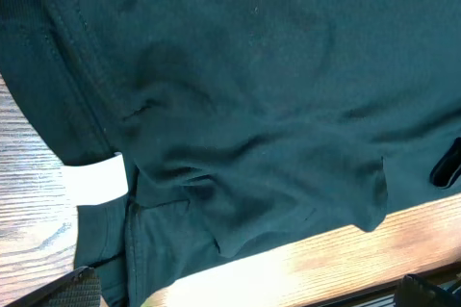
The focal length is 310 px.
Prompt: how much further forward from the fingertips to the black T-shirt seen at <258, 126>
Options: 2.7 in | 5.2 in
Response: 5.2 in

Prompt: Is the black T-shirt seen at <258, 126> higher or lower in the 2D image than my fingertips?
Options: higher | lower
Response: higher

